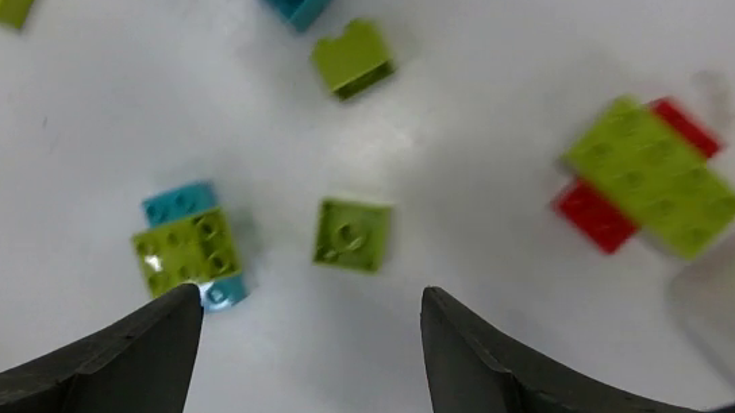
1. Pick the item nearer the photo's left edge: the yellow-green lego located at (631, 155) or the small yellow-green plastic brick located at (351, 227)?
The small yellow-green plastic brick.
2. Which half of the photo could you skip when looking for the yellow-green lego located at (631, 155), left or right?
Left.
